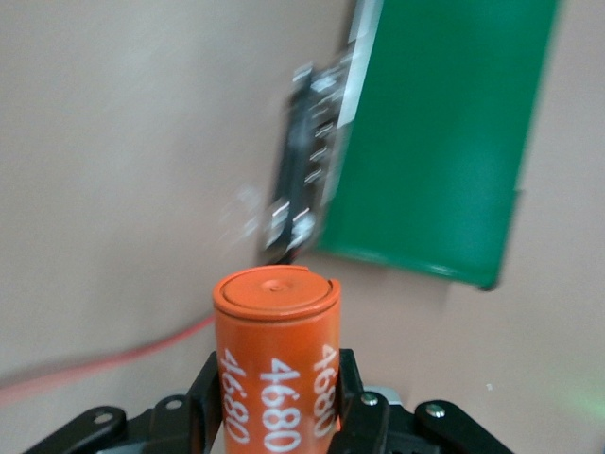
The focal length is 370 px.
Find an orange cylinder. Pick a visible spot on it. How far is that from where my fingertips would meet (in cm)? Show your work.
Where the fingertips would meet: at (282, 369), depth ≈ 16.4 cm
Orange cylinder: at (278, 312), depth ≈ 11.3 cm
Ahead = object depth - fingertip depth = 11.3 - 16.4 = -5.1 cm
Right of the fingertips ≈ 0.2 cm
Down from the fingertips ≈ -3.7 cm
Total distance = √(ahead² + right² + down²) = √((-5.1)² + 0.2² + (-3.7)²) = 6.3 cm
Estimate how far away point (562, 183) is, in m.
0.390
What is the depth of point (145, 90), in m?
0.248
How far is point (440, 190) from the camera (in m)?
0.252
